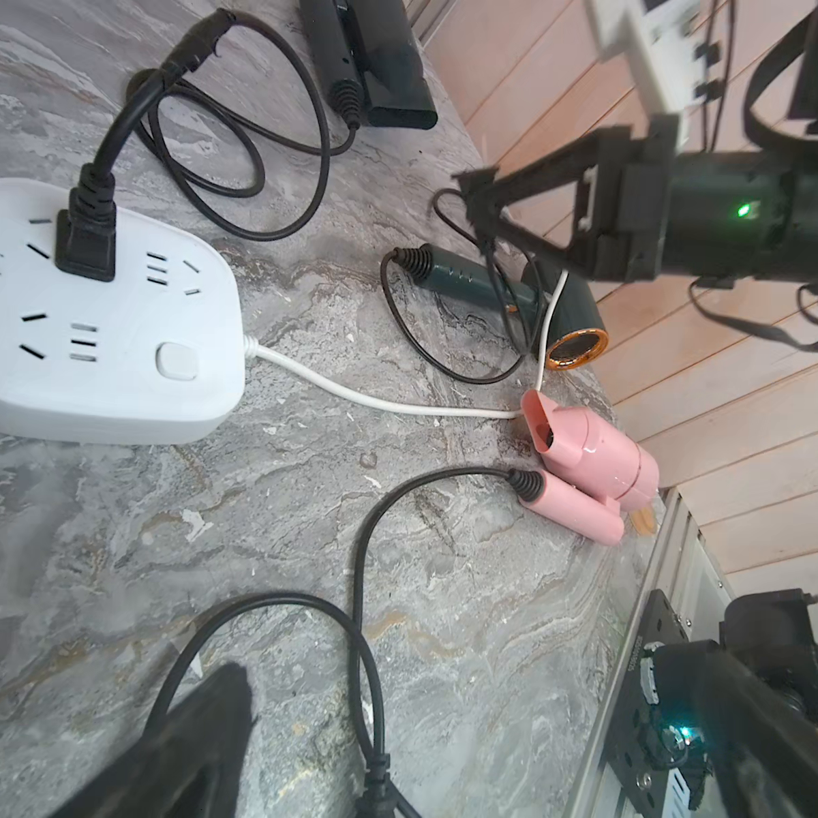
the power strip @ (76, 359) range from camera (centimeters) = 17.1
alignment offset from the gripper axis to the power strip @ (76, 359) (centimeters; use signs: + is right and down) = [-14.9, -2.9]
